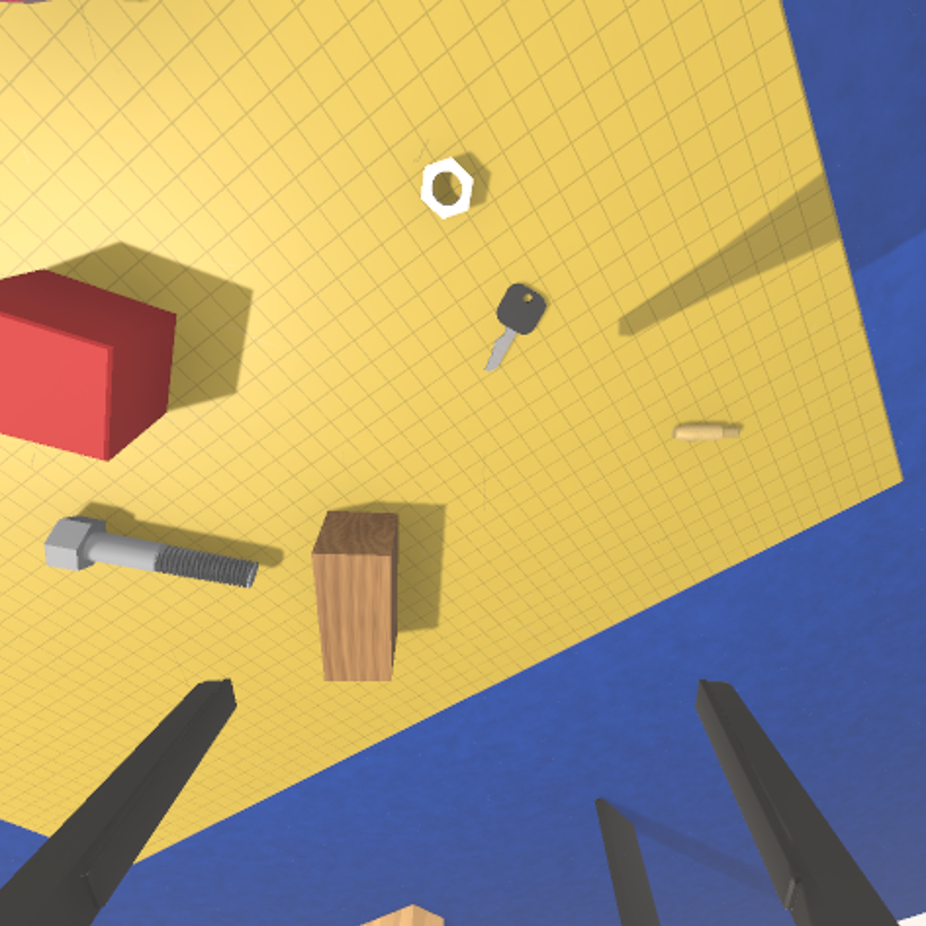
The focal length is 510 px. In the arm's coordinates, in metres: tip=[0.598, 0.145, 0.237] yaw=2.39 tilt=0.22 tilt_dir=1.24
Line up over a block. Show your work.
Block: pixel (357, 594)
Spot straight below the gripper: (461, 391)
Offset right in the picture ≈ -0.060 m
Offset up in the picture ≈ -0.098 m
Picture right, in the arm's axes = (cos(yaw), sin(yaw)) = (cos(2.39), sin(2.39)) = (-0.731, 0.683)
Picture up, in the arm's axes = (-sin(yaw), cos(yaw)) = (-0.683, -0.731)
Move = offset right × picture right + offset up × picture up = -0.060 × (-0.731, 0.683) + (-0.098) × (-0.683, -0.731) = (0.111, 0.031) m
New position = tip + move = (0.598, 0.145) + (0.111, 0.031) = (0.709, 0.176) m
Distance to move = √(0.111² + 0.031²) = 0.115 m
Lined up already (within 0.02 m)? 0.115 ≥ 0.02, so no
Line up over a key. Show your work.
Key: pixel (515, 320)
Spot straight below the gripper: (461, 391)
Offset right in the picture ≈ 0.027 m
Offset up in the picture ≈ 0.037 m
Picture right, in the arm's axes = (cos(yaw), sin(yaw)) = (cos(2.39), sin(2.39)) = (-0.731, 0.683)
Picture up, in the arm's axes = (-sin(yaw), cos(yaw)) = (-0.683, -0.731)
Move = offset right × picture right + offset up × picture up = 0.027 × (-0.731, 0.683) + 0.037 × (-0.683, -0.731) = (-0.045, -0.009) m
New position = tip + move = (0.598, 0.145) + (-0.045, -0.009) = (0.553, 0.136) m
Distance to move = √((-0.045)² + (-0.009)²) = 0.046 m
Lined up already (within 0.02 m)? 0.046 ≥ 0.02, so no
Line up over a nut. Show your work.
Nut: pixel (433, 200)
Spot straight below the gripper: (461, 391)
Offset right in the picture ≈ -0.007 m
Offset up in the picture ≈ 0.087 m
Picture right, in the arm's axes = (cos(yaw), sin(yaw)) = (cos(2.39), sin(2.39)) = (-0.731, 0.683)
Picture up, in the arm's axes = (-sin(yaw), cos(yaw)) = (-0.683, -0.731)
Move = offset right × picture right + offset up × picture up = -0.007 × (-0.731, 0.683) + 0.087 × (-0.683, -0.731) = (-0.054, -0.068) m
New position = tip + move = (0.598, 0.145) + (-0.054, -0.068) = (0.544, 0.077) m
Distance to move = √((-0.054)² + (-0.068)²) = 0.087 m
Lined up already (within 0.02 m)? 0.087 ≥ 0.02, so no
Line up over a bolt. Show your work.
Bolt: pixel (96, 543)
Spot straight below the gripper: (461, 391)
Offset right in the picture ≈ -0.192 m
Offset up in the picture ≈ -0.071 m
Picture right, in the arm's axes = (cos(yaw), sin(yaw)) = (cos(2.39), sin(2.39)) = (-0.731, 0.683)
Picture up, in the arm's axes = (-sin(yaw), cos(yaw)) = (-0.683, -0.731)
Move = offset right × picture right + offset up × picture up = -0.192 × (-0.731, 0.683) + (-0.071) × (-0.683, -0.731) = (0.189, -0.079) m
New position = tip + move = (0.598, 0.145) + (0.189, -0.079) = (0.787, 0.066) m
Distance to move = √(0.189² + (-0.079)²) = 0.205 m
Lined up already (within 0.02 m)? 0.205 ≥ 0.02, so no
